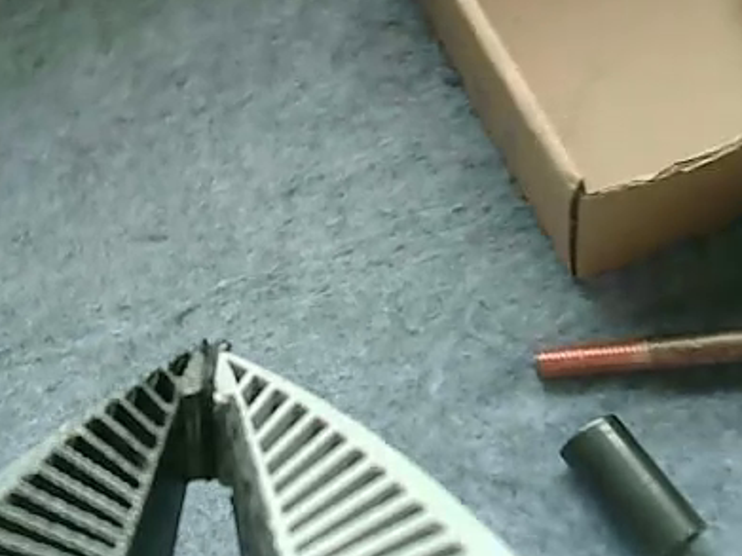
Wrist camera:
From this photo, how wide is the sleeve at (629, 484)? Answer in a sentence. The real-world width of the sleeve at (629, 484) is close to 1.6 centimeters.
Depth of the bolt at (691, 348) from the viewer? Answer in a sentence. The estimated depth of the bolt at (691, 348) from the camera is 22.5 centimeters.
Looking at this photo, what's the depth of the sleeve at (629, 484)? Answer in a sentence. Looking through the camera, the sleeve at (629, 484) is about 21.0 centimeters away.
